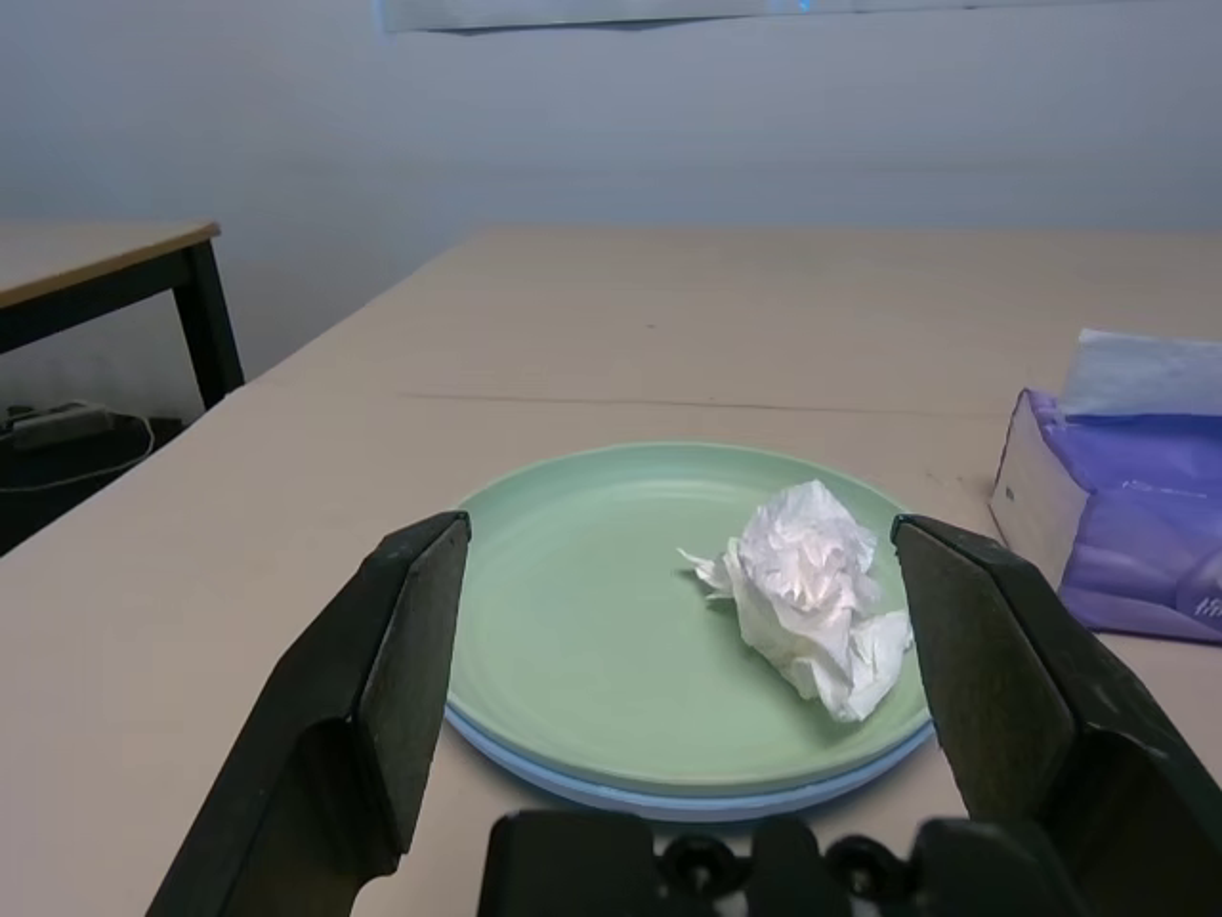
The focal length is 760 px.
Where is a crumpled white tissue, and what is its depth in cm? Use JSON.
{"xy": [814, 595], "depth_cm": 21.4}
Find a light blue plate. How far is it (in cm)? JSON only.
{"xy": [592, 791], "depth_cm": 19.3}
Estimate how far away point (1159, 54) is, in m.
1.160
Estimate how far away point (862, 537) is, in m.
0.281
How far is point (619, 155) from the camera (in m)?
1.332
